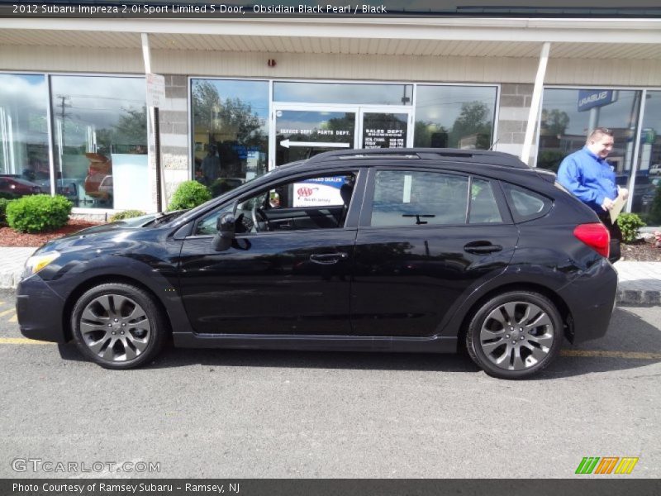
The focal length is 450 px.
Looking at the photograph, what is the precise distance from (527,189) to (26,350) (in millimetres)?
4390

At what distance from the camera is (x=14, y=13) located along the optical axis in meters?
7.54

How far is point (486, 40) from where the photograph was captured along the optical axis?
24.5ft

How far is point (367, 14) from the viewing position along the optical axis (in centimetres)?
733

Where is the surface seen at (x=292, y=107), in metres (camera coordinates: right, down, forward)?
(-0.79, -2.90, 9.23)

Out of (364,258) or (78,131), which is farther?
(78,131)

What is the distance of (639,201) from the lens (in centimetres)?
954

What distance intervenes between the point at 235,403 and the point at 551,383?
238 centimetres

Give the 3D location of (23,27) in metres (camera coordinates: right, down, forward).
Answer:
(-5.29, -3.79, 7.70)

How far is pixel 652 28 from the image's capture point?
714 cm

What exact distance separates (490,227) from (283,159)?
6646 millimetres

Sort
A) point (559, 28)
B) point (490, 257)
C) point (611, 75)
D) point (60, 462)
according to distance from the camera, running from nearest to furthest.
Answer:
point (60, 462) < point (490, 257) < point (559, 28) < point (611, 75)

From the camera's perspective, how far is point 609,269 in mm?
3381

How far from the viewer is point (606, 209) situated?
14.5 feet

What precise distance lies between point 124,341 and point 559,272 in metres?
3.35

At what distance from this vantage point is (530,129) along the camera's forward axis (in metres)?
7.87

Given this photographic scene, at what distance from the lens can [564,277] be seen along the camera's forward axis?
330 cm

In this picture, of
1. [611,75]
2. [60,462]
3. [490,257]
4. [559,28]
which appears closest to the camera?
[60,462]

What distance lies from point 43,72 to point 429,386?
1030 centimetres

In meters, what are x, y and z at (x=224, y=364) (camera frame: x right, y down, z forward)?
(-0.87, 0.95, 3.64)

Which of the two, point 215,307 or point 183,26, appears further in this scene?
point 183,26

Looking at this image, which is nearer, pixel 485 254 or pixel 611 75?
pixel 485 254

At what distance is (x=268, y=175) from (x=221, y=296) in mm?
1011
